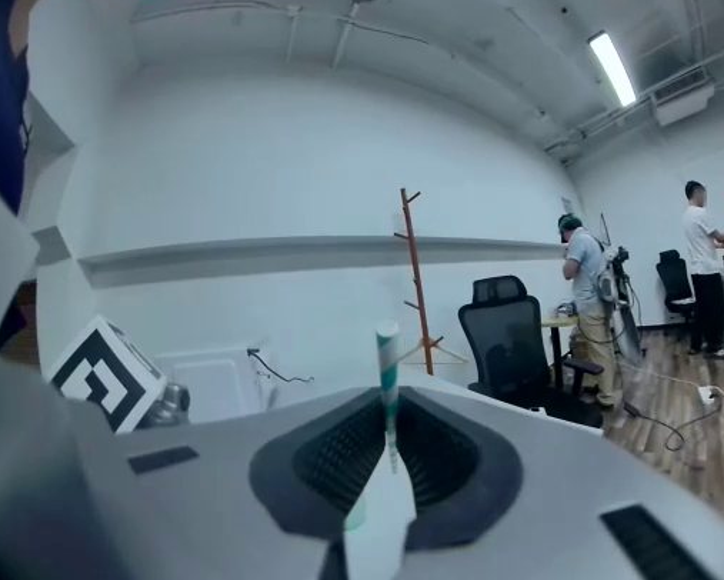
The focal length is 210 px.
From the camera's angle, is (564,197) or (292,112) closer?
(292,112)

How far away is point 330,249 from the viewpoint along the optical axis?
1.265 metres

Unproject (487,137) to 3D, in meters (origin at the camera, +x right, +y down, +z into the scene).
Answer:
(1.288, -1.619, 1.735)

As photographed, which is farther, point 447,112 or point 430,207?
point 447,112

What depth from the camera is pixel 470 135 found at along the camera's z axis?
5.398 feet

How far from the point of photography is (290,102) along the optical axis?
3.742ft

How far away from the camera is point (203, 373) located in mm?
513

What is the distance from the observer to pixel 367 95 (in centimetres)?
133.8

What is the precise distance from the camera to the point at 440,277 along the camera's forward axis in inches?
58.16

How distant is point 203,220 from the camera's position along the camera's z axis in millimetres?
942

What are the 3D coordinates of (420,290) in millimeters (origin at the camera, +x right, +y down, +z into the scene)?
(304, 5, 1092)

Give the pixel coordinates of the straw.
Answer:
[389,375]

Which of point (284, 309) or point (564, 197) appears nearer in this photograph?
point (284, 309)

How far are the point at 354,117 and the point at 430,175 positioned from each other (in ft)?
2.255

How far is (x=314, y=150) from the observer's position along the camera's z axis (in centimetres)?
116.1

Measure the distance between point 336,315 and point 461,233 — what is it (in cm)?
105.0

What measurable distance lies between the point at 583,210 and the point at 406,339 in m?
3.857

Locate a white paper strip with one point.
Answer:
(376, 532)

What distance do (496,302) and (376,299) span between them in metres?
0.726
